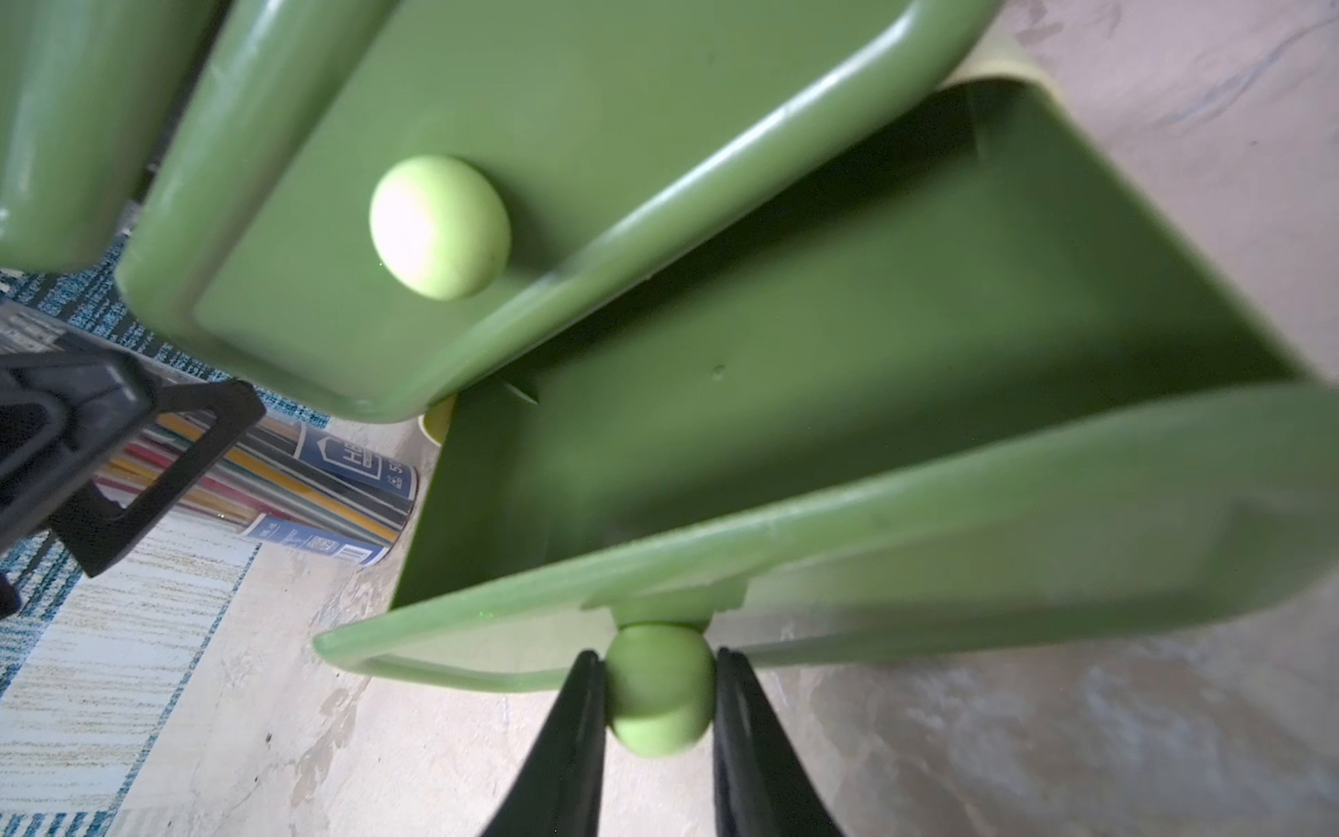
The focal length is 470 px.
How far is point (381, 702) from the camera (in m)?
0.241
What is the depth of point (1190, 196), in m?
0.118
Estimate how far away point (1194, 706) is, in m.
0.086
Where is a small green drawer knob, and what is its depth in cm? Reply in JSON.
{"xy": [439, 222], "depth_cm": 8.3}
